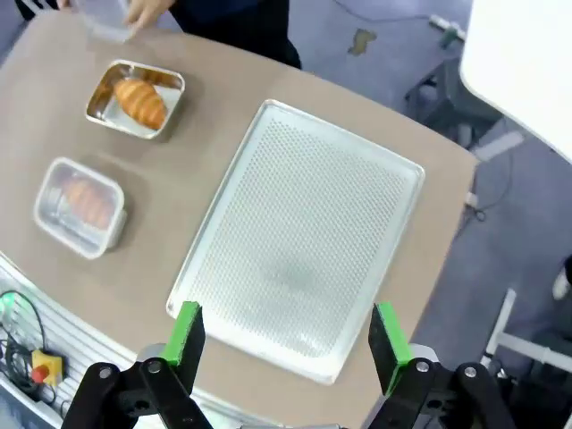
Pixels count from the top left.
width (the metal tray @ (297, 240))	309 mm.
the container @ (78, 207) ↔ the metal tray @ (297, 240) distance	389 mm.
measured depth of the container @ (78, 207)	487 mm.
